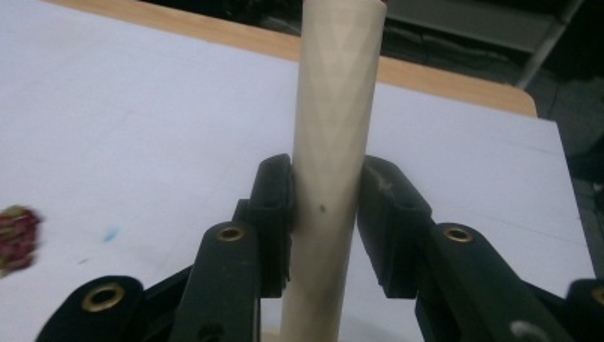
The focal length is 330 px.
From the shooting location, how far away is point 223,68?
37.7cm

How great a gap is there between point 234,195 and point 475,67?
6.131ft

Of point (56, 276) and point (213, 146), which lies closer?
point (56, 276)

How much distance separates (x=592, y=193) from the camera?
121.7cm

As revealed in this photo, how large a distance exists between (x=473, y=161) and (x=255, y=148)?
0.661 feet

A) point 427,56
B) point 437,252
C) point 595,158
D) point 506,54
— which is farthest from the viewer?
point 427,56

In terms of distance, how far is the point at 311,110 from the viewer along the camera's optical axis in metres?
0.088

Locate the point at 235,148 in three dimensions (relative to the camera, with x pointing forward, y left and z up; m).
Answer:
(0.292, 0.059, 0.020)

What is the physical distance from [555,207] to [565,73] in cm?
191.1

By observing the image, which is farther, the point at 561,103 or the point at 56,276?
the point at 561,103

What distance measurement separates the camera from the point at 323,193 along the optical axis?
3.68 inches

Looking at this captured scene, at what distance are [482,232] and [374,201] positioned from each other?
20.7cm

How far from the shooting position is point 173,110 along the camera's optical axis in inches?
12.62

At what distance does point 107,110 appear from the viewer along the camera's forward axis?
1.029 feet

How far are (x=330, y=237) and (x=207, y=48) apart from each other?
0.371 m

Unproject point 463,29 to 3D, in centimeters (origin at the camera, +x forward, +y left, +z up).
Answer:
(150.9, -74.2, 65.2)

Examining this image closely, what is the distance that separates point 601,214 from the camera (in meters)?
1.168

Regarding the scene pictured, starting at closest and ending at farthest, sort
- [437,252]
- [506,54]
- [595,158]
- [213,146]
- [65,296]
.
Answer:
[437,252], [65,296], [213,146], [595,158], [506,54]

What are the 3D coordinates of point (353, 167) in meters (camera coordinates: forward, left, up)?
(0.093, -0.015, 0.001)

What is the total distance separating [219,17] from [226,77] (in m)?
1.427

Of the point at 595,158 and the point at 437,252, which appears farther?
the point at 595,158

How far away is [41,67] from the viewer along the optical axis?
0.355 m

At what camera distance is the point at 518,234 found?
0.254m
